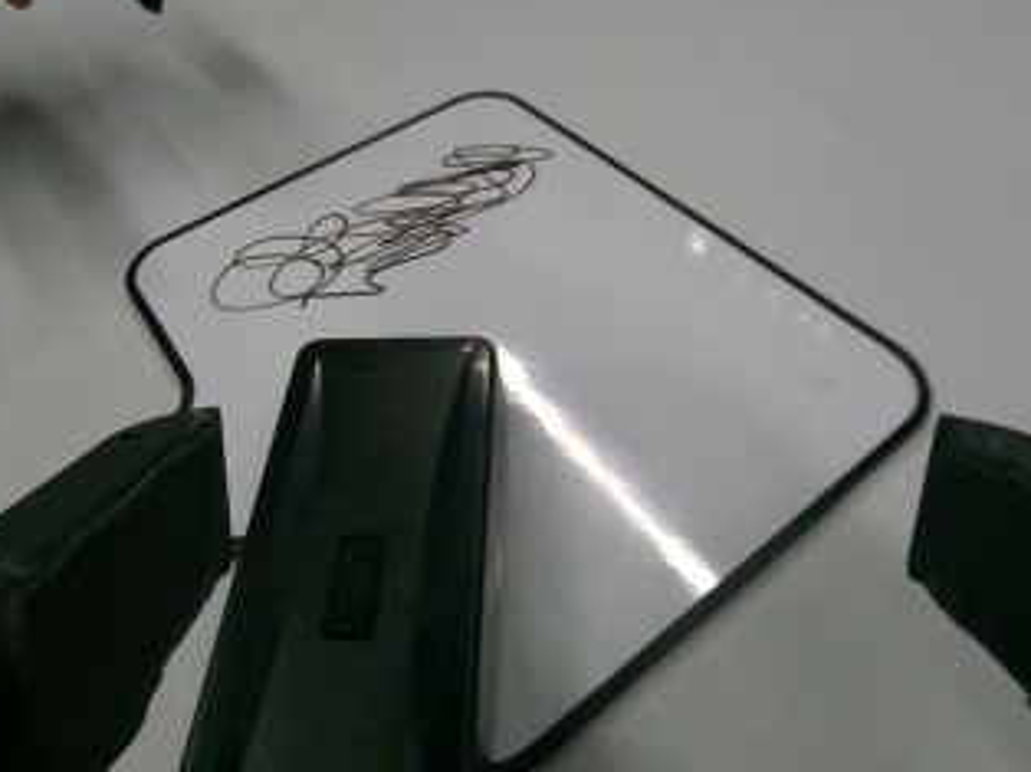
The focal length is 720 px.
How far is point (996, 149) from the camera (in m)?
0.24
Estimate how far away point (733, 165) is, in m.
0.25
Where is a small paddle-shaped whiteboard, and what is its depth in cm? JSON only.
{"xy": [671, 313], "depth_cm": 20.8}
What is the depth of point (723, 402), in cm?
18.7
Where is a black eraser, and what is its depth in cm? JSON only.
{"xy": [366, 543], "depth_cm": 13.9}
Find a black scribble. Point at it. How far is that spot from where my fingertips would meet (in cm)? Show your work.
Where the fingertips would meet: at (551, 419), depth ≈ 11.2 cm
Black scribble: at (366, 231), depth ≈ 24.4 cm
Forward = object depth − fingertip depth = 24.4 − 11.2 = 13.2 cm
Right of the fingertips ≈ -5.3 cm
Down from the fingertips ≈ -5.6 cm
Total distance = √(forward² + right² + down²) = √(13.2² + (-5.3)² + (-5.6)²) = 15.3 cm
